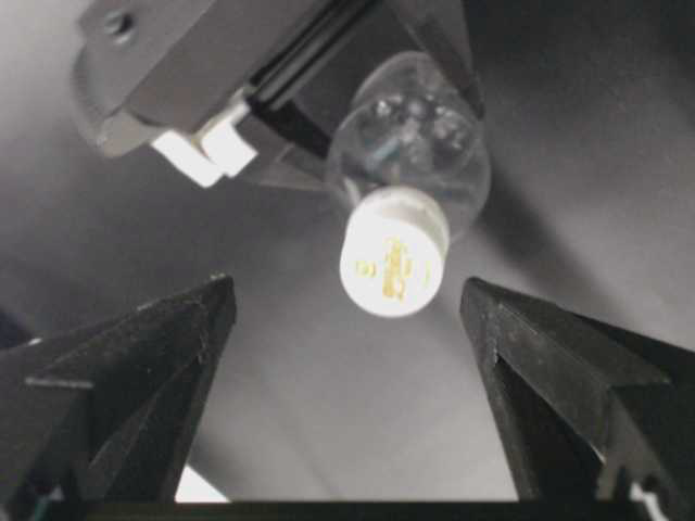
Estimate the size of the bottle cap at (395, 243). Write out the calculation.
Physical size ≈ 4.2 cm
Edge pixels: (381, 316), (407, 187)
Size in the image = √((407 - 381)² + (316 - 187)²) = 132 px
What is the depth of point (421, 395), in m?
0.47
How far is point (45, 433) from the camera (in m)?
0.08
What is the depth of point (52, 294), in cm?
48.0
